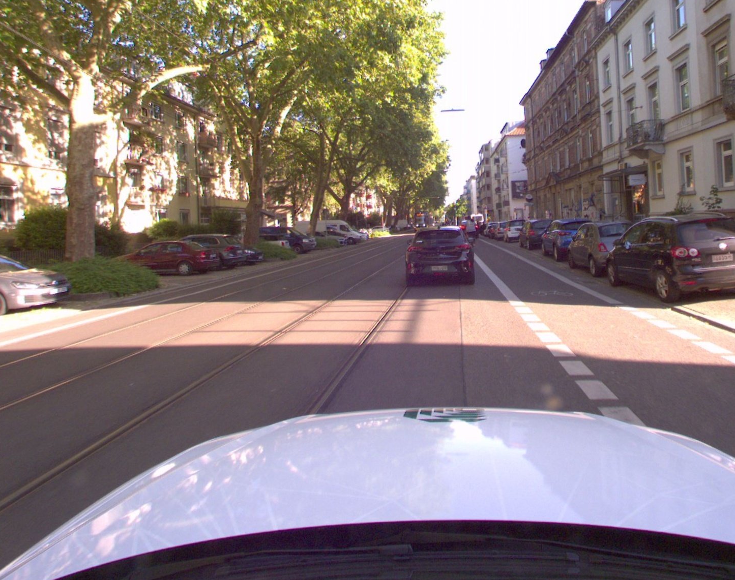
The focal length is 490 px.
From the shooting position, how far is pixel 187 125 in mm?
43645

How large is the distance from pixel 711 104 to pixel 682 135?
7.66 ft

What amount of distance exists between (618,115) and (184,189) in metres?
34.9

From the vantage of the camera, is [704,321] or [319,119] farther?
[319,119]

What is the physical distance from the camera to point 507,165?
2872 inches

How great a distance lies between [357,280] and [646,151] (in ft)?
57.4

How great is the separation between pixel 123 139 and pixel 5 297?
1040 inches

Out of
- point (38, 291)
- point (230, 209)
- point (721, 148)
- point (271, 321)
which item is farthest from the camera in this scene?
point (230, 209)

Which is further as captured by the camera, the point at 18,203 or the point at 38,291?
the point at 18,203

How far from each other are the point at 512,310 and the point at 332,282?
22.9ft

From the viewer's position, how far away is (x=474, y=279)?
11.6 m

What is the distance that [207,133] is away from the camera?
4541 centimetres

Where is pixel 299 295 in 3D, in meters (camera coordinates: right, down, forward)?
(-1.48, 0.08, 11.93)

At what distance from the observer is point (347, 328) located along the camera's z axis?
768cm

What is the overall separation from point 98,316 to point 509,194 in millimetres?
69610

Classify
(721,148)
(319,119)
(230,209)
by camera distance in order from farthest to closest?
(230,209) > (319,119) > (721,148)

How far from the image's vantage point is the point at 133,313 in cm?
1114

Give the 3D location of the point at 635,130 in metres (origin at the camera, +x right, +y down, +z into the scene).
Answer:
(12.96, -7.47, 21.43)

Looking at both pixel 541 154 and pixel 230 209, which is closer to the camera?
pixel 541 154

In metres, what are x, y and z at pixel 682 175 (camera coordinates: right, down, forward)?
(13.77, -4.84, 19.31)

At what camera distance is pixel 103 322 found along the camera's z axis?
34.6 ft

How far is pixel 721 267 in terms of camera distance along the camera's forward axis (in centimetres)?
787

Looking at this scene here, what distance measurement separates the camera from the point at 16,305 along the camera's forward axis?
12.8m
